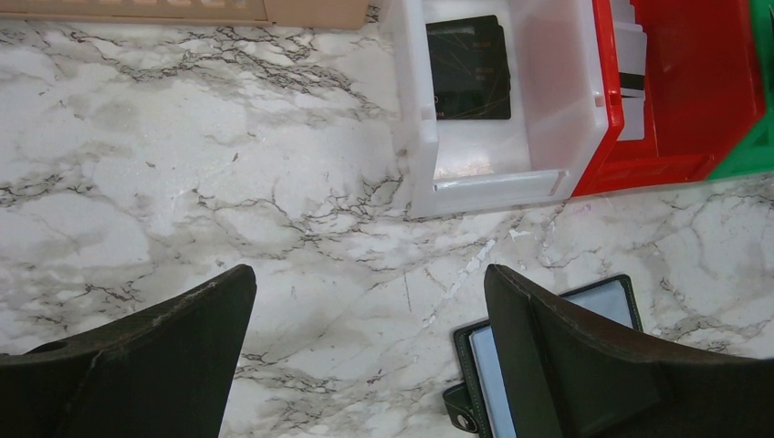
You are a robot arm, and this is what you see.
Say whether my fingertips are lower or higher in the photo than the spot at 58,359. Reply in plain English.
In the photo, the fingertips appear higher than the spot at 58,359.
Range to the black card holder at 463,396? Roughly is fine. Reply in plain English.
It's about 30 cm away.
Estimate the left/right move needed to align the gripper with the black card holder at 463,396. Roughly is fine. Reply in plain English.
6 cm right.
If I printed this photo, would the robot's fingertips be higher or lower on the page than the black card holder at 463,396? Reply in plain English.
The robot's fingertips are higher in the photo.
